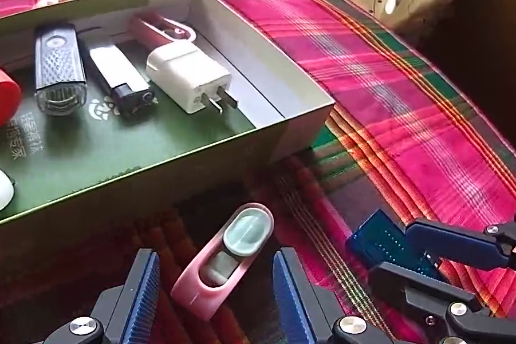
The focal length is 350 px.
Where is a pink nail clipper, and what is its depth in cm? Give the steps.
Location: (216, 269)
Opposite edges: (207, 244), (244, 273)
Apparent size = √((244 − 207)² + (273 − 244)²) = 47 px
Physical size ≈ 1.8 cm
Distance = focal length × physical size ÷ apparent size = 350 × 1.8 ÷ 47 = 13.4 cm
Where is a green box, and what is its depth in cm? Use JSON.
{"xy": [89, 172], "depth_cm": 16.2}
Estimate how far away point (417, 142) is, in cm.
22.9
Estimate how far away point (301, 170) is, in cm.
18.9
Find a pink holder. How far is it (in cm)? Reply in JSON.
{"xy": [200, 298], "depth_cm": 11.9}
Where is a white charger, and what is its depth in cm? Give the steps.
Location: (178, 68)
Opposite edges: (156, 48), (220, 102)
Apparent size = √((220 − 156)² + (102 − 48)²) = 84 px
Physical size ≈ 5.0 cm
Distance = focal length × physical size ÷ apparent size = 350 × 5.0 ÷ 84 = 20.8 cm
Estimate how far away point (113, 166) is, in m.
0.167
